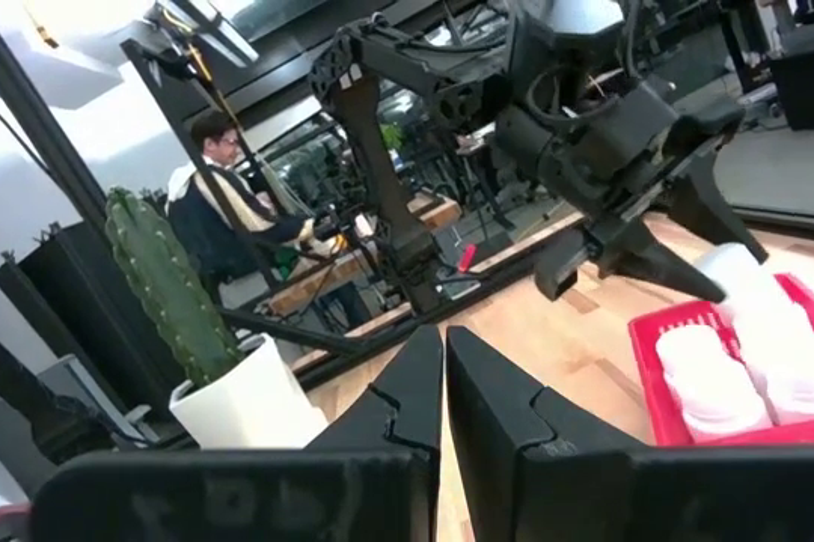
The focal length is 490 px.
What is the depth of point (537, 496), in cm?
5.5
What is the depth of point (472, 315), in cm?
72.4
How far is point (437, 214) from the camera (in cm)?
174.8
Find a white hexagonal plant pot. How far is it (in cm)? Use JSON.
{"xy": [249, 411], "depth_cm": 53.3}
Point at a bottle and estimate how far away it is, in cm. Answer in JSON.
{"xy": [721, 404], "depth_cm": 25.6}
